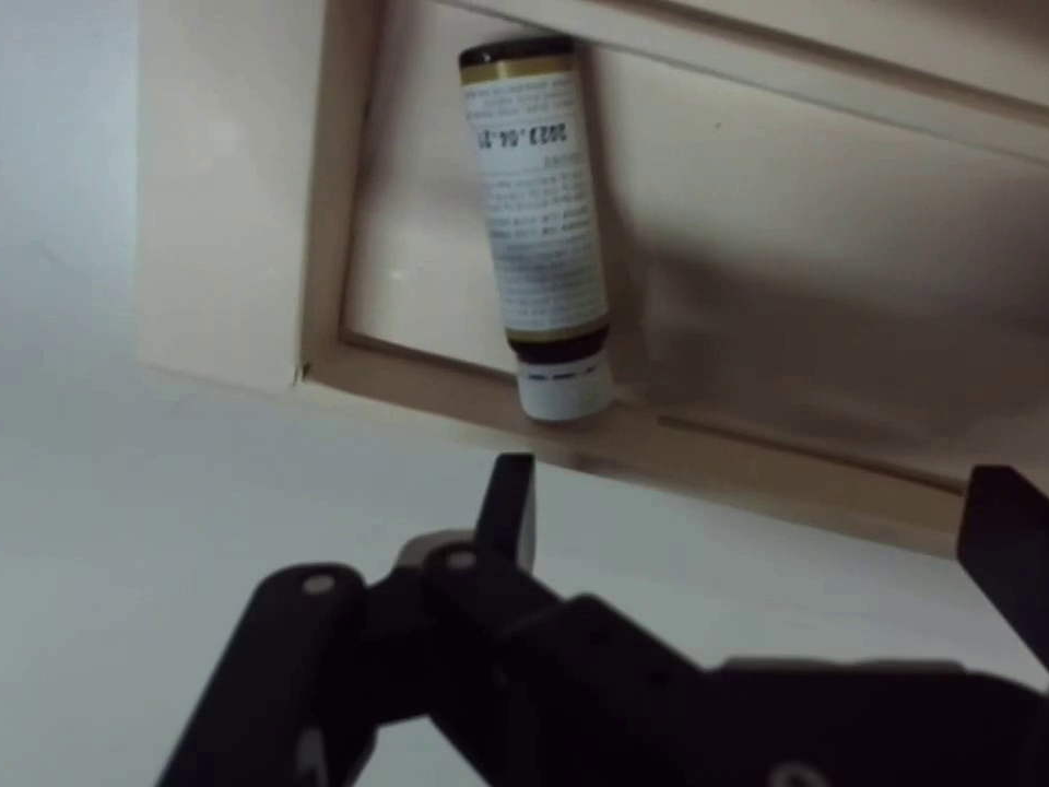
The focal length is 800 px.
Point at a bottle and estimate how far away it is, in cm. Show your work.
Location: (523, 96)
Edge pixels: (490, 237), (596, 222)
Span in pixels = sqrt((596 - 490)^2 + (237 - 222)^2) = 107 px
Real span ≈ 2.2 cm
Distance = focal length * real span / span in pixels = 800 * 2.2 / 107 = 16.4 cm
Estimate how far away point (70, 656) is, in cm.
24.4
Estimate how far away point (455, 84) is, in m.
0.17
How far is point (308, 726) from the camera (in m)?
0.08
